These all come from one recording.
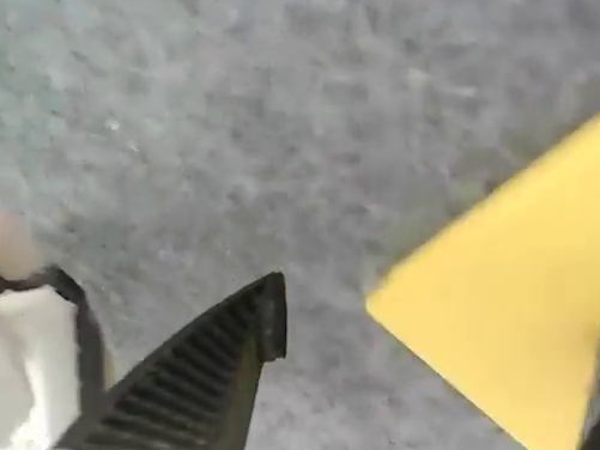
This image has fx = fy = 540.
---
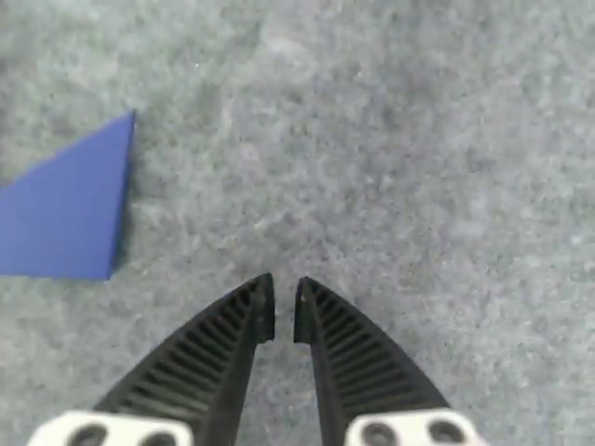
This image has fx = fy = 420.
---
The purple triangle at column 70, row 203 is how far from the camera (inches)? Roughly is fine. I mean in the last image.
4 in

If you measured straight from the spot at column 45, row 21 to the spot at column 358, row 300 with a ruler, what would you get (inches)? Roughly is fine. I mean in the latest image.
5 in

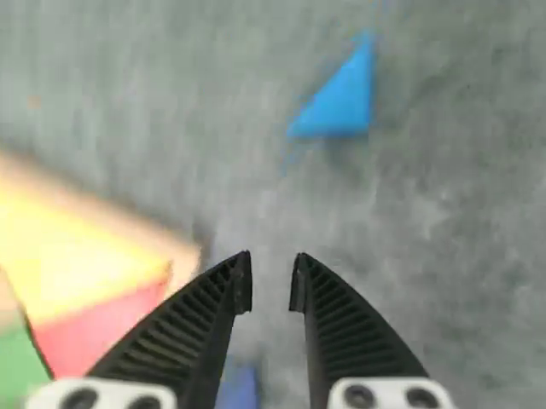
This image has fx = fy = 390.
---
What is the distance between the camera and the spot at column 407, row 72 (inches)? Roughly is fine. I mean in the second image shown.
5 in

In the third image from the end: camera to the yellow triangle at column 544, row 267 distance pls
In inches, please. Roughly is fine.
4 in

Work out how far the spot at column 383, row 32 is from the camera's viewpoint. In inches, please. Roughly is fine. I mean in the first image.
4 in

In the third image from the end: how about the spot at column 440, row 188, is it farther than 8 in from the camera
No

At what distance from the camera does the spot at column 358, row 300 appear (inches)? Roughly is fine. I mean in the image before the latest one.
5 in

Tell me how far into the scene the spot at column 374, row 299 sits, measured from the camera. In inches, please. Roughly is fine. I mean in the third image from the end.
5 in

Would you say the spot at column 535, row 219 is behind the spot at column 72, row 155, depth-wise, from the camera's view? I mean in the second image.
Yes

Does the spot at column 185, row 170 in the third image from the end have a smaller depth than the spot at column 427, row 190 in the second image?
Yes

